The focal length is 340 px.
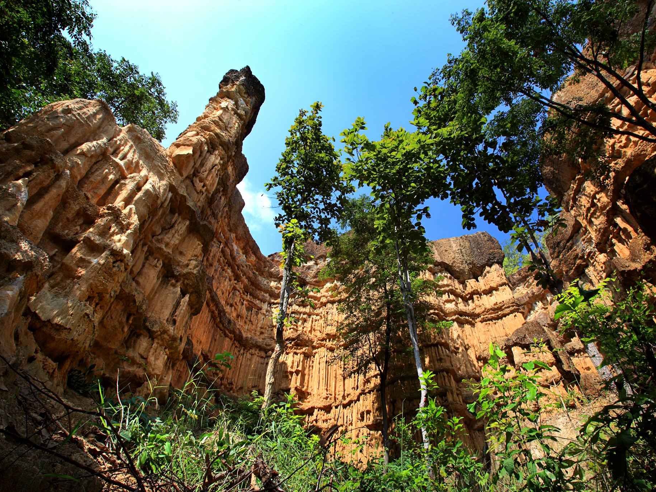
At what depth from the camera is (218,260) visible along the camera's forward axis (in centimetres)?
1622

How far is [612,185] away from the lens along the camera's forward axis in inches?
337

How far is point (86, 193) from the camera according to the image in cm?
736

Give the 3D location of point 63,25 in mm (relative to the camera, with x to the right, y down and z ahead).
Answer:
(-6864, -5749, 9129)

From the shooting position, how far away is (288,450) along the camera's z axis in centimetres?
393

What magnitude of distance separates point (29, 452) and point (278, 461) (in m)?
2.08

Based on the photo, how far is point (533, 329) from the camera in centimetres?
1523

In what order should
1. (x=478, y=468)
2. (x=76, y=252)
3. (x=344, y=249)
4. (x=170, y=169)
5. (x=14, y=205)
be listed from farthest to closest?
(x=344, y=249) > (x=170, y=169) > (x=76, y=252) > (x=14, y=205) > (x=478, y=468)

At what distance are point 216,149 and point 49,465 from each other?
1138cm

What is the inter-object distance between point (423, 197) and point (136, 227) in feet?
21.2

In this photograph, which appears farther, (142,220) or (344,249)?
(344,249)

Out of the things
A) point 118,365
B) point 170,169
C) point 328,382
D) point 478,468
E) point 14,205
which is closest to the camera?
point 478,468

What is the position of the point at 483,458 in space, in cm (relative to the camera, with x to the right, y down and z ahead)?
(276, 377, 597)

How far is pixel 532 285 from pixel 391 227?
13603 mm

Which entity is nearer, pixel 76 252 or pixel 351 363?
pixel 76 252

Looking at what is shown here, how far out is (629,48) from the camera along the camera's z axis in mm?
5689

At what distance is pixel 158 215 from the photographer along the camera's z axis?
941cm

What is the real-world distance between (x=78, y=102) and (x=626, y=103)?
33.0 ft

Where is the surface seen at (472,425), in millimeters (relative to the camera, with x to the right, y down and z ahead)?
(5910, 7327, 13742)

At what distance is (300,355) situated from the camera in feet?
58.2

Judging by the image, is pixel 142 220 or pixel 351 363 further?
pixel 351 363

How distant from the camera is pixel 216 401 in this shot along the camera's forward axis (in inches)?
489

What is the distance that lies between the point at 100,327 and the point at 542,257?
837 cm
